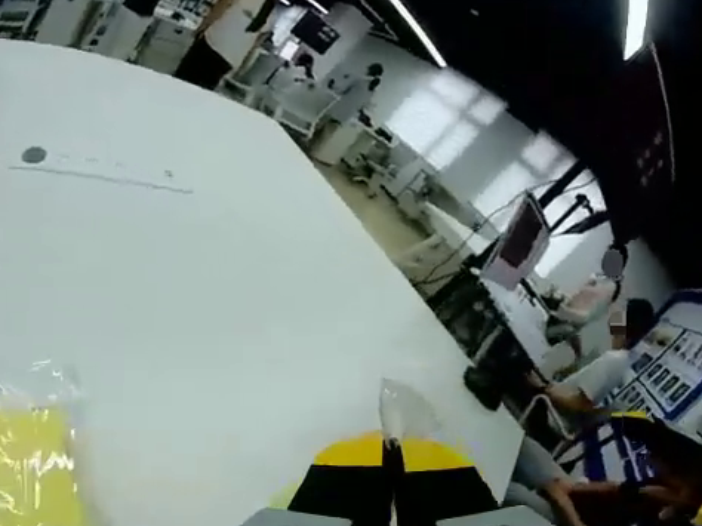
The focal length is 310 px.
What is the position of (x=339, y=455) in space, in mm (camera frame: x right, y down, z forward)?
(-5, 60, 85)

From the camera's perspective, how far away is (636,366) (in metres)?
2.178

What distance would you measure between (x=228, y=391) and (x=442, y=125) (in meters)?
5.288

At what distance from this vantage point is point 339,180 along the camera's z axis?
4024 mm

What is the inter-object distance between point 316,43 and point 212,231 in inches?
140.70

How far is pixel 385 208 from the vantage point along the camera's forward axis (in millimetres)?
4453

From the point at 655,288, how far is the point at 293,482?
4.799 meters

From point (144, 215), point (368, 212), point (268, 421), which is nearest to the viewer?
point (268, 421)

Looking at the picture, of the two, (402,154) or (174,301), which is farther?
(402,154)

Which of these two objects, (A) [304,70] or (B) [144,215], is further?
(A) [304,70]

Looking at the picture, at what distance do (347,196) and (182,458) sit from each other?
144.20 inches

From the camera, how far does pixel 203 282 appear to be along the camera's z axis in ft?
0.980

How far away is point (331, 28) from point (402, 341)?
3.709m

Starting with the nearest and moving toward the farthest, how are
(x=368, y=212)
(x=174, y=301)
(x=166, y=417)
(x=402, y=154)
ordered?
(x=166, y=417) < (x=174, y=301) < (x=368, y=212) < (x=402, y=154)

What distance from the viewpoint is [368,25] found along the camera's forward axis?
5229 mm

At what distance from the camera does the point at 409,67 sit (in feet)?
16.418

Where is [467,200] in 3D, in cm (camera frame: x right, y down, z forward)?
(173.2, -96.7, 445.4)

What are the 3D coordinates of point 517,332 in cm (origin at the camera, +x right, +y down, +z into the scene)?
(36.2, 14.9, 60.3)

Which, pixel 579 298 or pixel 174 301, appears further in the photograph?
pixel 579 298

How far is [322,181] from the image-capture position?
0.823 meters

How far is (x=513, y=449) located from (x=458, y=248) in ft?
5.321

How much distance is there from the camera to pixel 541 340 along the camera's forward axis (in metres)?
0.745

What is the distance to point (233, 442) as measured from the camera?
0.638 ft
